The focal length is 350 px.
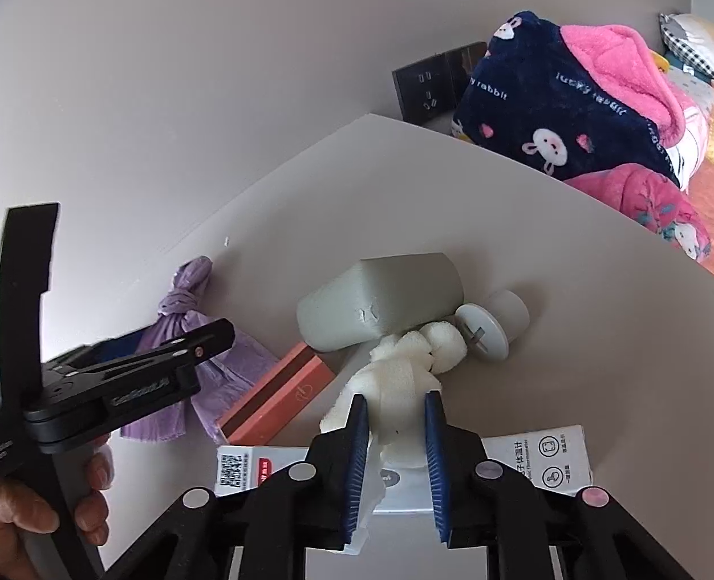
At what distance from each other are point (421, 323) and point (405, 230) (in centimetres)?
10.0

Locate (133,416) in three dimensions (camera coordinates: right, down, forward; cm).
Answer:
(-9.9, 5.1, 12.2)

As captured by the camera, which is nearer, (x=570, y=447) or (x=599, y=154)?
(x=570, y=447)

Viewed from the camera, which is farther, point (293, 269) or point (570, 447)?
point (293, 269)

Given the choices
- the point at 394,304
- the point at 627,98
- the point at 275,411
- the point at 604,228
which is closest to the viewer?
the point at 394,304

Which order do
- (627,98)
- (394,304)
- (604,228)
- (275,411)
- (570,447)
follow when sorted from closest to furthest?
(570,447) → (394,304) → (275,411) → (604,228) → (627,98)

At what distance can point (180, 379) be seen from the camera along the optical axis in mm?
141

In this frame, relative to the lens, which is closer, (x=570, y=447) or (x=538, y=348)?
(x=570, y=447)

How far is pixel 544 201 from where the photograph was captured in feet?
0.711

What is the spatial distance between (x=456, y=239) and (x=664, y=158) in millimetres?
269

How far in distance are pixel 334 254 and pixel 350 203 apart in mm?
55

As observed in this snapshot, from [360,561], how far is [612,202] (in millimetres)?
328

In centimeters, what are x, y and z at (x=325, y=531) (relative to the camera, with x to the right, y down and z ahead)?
(-0.8, 5.1, 6.1)

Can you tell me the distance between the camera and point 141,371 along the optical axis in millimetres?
128

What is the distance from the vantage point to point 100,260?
280 mm

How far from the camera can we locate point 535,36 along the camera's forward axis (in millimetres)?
281

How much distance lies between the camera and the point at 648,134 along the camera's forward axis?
237 millimetres

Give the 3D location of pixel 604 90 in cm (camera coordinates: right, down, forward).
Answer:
(25.3, -22.3, 26.0)

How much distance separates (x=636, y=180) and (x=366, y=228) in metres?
0.249

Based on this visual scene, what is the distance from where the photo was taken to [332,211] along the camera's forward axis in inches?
10.78

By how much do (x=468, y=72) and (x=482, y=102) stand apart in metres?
0.079

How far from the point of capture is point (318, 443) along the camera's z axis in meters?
0.092

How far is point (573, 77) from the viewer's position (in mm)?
271
